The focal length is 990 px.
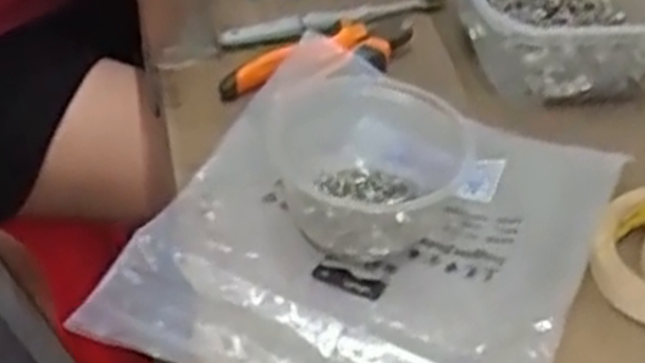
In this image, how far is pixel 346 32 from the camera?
2.284 feet

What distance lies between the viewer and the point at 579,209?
1.875ft

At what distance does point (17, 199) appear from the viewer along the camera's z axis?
858mm

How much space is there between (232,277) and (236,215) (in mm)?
54

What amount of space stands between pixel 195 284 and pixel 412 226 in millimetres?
130

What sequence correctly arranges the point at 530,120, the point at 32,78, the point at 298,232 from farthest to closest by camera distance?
the point at 32,78 → the point at 530,120 → the point at 298,232

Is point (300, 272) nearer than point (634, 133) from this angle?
Yes

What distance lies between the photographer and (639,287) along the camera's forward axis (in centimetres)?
53.6

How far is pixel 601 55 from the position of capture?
664 millimetres

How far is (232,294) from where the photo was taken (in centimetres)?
53.4

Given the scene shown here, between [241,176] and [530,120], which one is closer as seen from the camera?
[241,176]

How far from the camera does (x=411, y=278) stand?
1.830 feet

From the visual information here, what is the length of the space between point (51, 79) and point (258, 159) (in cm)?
29.7

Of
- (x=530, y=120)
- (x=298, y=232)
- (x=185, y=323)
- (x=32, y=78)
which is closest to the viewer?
(x=185, y=323)

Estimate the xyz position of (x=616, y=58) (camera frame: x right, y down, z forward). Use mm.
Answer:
(198, -83, 663)

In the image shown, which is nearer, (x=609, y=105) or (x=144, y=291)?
(x=144, y=291)

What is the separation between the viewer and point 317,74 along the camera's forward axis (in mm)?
657

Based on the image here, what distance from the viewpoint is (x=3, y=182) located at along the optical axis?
2.764 ft

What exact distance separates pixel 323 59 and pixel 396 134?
0.08m

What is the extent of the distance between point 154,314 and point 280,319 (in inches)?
2.60

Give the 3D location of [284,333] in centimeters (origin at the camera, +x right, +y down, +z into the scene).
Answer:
(-2.0, 8.0, 52.1)

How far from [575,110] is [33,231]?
0.60 metres

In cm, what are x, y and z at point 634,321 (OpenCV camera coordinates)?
(17.1, 7.7, 53.4)
